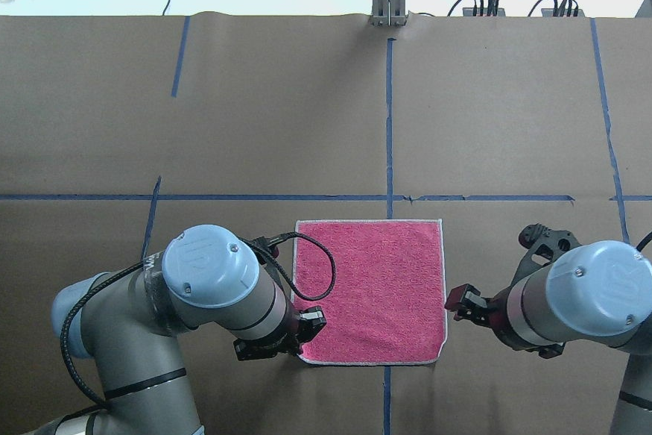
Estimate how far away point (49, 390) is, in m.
0.78
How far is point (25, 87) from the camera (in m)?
0.97
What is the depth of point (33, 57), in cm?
99.1
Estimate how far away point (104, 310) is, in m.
0.48
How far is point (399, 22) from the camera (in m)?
1.02
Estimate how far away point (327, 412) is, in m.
0.77
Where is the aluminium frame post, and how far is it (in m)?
(388, 9), 0.992 m
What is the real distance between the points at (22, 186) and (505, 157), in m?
0.84
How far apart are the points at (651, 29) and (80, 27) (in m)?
1.12
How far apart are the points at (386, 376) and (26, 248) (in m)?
0.63
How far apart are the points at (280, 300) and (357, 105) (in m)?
0.51
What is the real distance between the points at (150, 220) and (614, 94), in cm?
86.1
